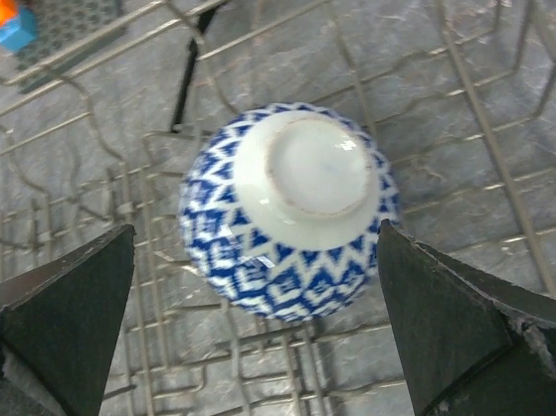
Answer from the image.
I need the approach-axis distance from the fingertips to the blue floral bowl at 288,194. In centimeters, please. A rough figure will do.
3 centimetres

Check: the blue floral bowl at 288,194 lies to the left of the end effector? Yes or no?
no

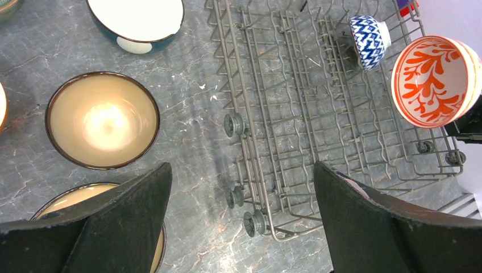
I need the approach-axis distance from the fingertips to the blue-and-white floral ceramic bowl at 139,24. In centimeters, please. A rough figure will do.
22 centimetres

Check: the blue-and-white floral ceramic bowl at 139,24 lies to the left of the end effector? Yes or no?
yes

